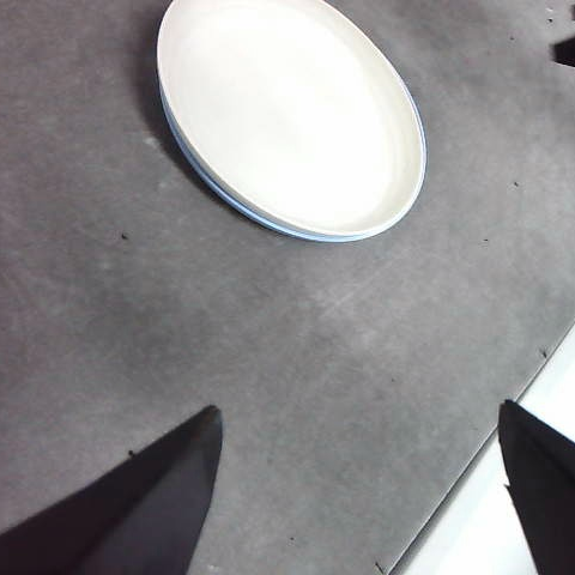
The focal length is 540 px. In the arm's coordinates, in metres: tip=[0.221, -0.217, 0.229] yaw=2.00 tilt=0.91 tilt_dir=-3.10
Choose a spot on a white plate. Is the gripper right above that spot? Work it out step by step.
White plate: at (294, 113)
Going straight down, the gripper lands at: (198, 500)
Gap right in the picture ≈ 0.032 m
Gap up in the picture ≈ 0.268 m
Picture right, in the arm's axes = (cos(yaw), sin(yaw)) = (cos(2.00), sin(2.00)) = (-0.416, 0.909)
Picture up, in the arm's axes = (-sin(yaw), cos(yaw)) = (-0.909, -0.416)
Move = gap right × picture right + gap up × picture up = 0.032 × (-0.416, 0.909) + 0.268 × (-0.909, -0.416) = (-0.257, -0.082) m
Target = tip + move = (0.221, -0.217) + (-0.257, -0.082) = (-0.036, -0.299) m
Length of the move = √((-0.257)² + (-0.082)²) = 0.270 m
Lined up (within 0.02 m)? 0.270 ≥ 0.02, so no
